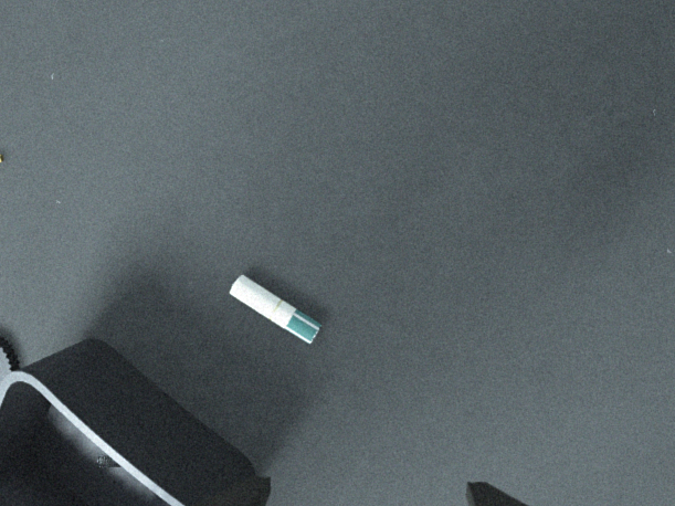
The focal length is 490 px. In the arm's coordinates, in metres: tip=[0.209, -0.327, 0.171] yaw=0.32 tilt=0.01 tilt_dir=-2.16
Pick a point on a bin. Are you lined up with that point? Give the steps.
Bin: at (118, 419)
Spot straight below the gripper: (373, 392)
Offset right in the picture ~ -0.112 m
Offset up in the picture ~ -0.005 m
Picture right, in the arm's axes = (cos(yaw), sin(yaw)) = (cos(0.32), sin(0.32)) = (0.949, 0.315)
Picture up, in the arm's axes = (-sin(yaw), cos(yaw)) = (-0.315, 0.949)
Move = offset right * picture right + offset up * picture up = -0.112 * (0.949, 0.315) + (-0.005) * (-0.315, 0.949) = (-0.105, -0.040) m
Goal = tip + move = (0.209, -0.327) + (-0.105, -0.040) = (0.104, -0.367) m
Length of the move = sqrt((-0.105)**2 + (-0.040)**2) = 0.112 m
Lined up (within 0.02 m)? 0.112 >= 0.02, so no
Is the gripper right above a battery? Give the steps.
Battery: at (275, 308)
Spot straight below the gripper: (373, 392)
Offset right in the picture ~ -0.045 m
Offset up in the picture ~ 0.042 m
Picture right, in the arm's axes = (cos(yaw), sin(yaw)) = (cos(0.32), sin(0.32)) = (0.949, 0.315)
Picture up, in the arm's axes = (-sin(yaw), cos(yaw)) = (-0.315, 0.949)
Move = offset right * picture right + offset up * picture up = -0.045 * (0.949, 0.315) + 0.042 * (-0.315, 0.949) = (-0.056, 0.026) m
Goal = tip + move = (0.209, -0.327) + (-0.056, 0.026) = (0.153, -0.301) m
Length of the move = sqrt((-0.056)**2 + 0.026**2) = 0.062 m
Lined up (within 0.02 m)? 0.062 >= 0.02, so no
